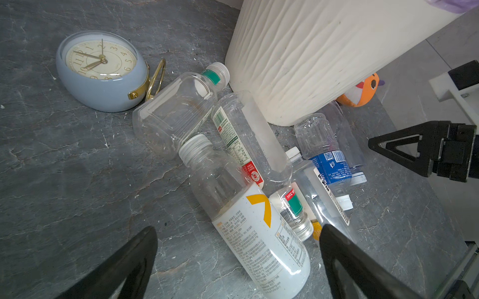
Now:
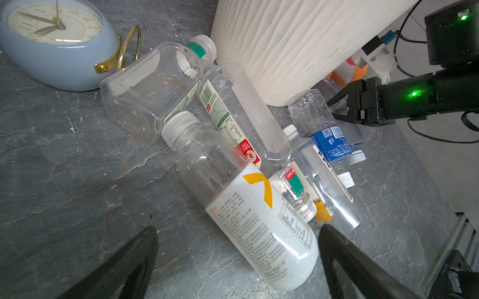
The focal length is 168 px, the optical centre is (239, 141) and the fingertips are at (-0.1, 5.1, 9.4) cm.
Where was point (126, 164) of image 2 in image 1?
[148, 177]
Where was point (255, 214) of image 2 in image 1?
[255, 232]
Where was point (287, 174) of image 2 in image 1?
[287, 195]
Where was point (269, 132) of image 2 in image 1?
[273, 153]
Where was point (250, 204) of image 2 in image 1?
[251, 222]
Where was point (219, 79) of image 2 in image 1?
[231, 104]
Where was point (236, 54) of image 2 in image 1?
[247, 80]
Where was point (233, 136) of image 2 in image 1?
[240, 157]
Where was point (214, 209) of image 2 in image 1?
[219, 224]
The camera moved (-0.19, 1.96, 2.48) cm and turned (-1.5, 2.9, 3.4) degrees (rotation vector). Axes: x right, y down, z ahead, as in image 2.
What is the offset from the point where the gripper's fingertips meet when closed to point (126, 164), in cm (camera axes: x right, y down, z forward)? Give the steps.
Same point in image 1: (148, 177)
Lens distortion: small, but non-square pixels can throw off triangulation
Estimated depth: about 17.5 cm
Right of the camera: about -11.8 cm
Down from the camera: about 2.2 cm
From the fingertips = (right, down, depth) - fingertips = (-11.8, 2.2, 17.5) - (-0.1, 5.1, 9.4) = (-11.7, -2.9, 8.1) cm
Between the fingers? no
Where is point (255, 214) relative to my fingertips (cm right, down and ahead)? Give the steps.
Same point in image 1: (255, 232)
Lens distortion: small, but non-square pixels can throw off triangulation
Estimated depth: about 14.5 cm
Right of the camera: about 1.4 cm
Down from the camera: about 5.9 cm
From the fingertips = (right, down, depth) - fingertips = (1.4, 5.9, 14.5) - (-0.1, 5.1, 9.4) = (1.5, 0.8, 5.1) cm
Between the fingers? no
